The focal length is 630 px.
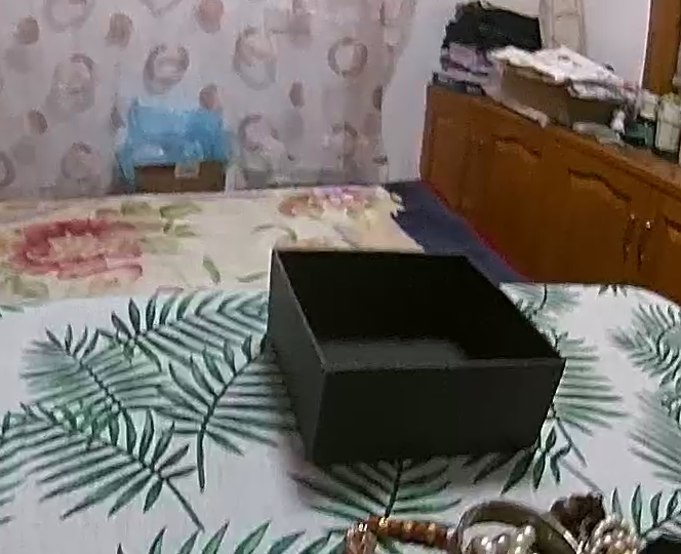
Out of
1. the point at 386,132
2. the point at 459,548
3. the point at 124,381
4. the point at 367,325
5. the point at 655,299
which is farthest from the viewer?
the point at 386,132

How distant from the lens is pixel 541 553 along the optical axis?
0.783 ft

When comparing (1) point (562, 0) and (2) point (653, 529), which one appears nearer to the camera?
(2) point (653, 529)

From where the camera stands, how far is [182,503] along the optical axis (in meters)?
0.253

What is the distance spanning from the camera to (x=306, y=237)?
1341 millimetres

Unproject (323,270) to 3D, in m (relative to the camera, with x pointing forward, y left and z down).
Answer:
(0.380, 0.010, -0.004)

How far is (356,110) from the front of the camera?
7.564 feet

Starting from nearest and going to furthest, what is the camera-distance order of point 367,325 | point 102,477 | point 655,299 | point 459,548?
point 459,548, point 102,477, point 367,325, point 655,299

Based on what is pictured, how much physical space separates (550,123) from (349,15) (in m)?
0.811

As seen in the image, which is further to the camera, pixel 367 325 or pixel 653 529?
pixel 367 325

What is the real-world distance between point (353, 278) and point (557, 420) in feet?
0.488

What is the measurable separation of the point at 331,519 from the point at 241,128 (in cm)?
207.2

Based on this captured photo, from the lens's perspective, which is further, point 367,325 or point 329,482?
point 367,325

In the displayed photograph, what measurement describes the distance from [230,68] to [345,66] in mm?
413

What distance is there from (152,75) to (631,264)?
1.601m

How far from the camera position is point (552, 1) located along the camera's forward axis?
2.071 metres

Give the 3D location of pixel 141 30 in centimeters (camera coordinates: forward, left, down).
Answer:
(195.3, 62.2, -85.8)

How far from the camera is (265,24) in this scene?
2.093 metres

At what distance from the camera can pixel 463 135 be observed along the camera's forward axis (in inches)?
88.47

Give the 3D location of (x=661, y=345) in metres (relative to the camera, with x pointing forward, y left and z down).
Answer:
(0.465, -0.263, 0.042)

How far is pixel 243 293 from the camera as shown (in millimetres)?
431

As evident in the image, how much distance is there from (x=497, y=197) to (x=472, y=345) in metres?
1.774

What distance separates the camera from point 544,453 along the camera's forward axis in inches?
12.63
